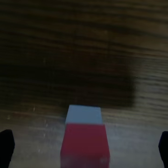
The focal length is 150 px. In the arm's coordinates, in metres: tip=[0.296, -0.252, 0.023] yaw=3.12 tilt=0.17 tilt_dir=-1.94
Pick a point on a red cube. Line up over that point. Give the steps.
Red cube: pixel (85, 144)
Spot straight below the gripper: (84, 140)
Offset right in the image: about 0.000 m
Offset up in the image: about 0.006 m, ignoring height (the point only appears below the landing spot because of the viewpoint)
Image right, in the arm's axes = (cos(yaw), sin(yaw)) = (cos(3.12), sin(3.12)) = (-1.000, 0.022)
Image up, in the arm's axes = (-sin(yaw), cos(yaw)) = (-0.022, -1.000)
Move = offset right * image right + offset up * image up = 0.000 * (-1.000, 0.022) + 0.006 * (-0.022, -1.000) = (0.000, -0.006) m
Goal = tip + move = (0.296, -0.252) + (0.000, -0.006) = (0.296, -0.258) m
Distance to move = sqrt(0.000^2 + (-0.006)^2) = 0.006 m
Lined up already (within 0.02 m)? 0.006 < 0.02, so yes
